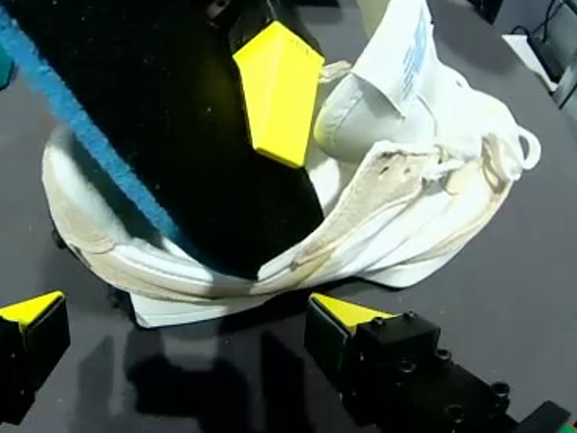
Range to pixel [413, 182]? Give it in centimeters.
12.2 cm
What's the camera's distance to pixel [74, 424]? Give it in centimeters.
14.0 cm
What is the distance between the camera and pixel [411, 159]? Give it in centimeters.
11.2 cm
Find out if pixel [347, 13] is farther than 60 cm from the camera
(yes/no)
no
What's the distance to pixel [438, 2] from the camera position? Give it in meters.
0.346 m
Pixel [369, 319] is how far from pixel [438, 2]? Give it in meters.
0.437 m
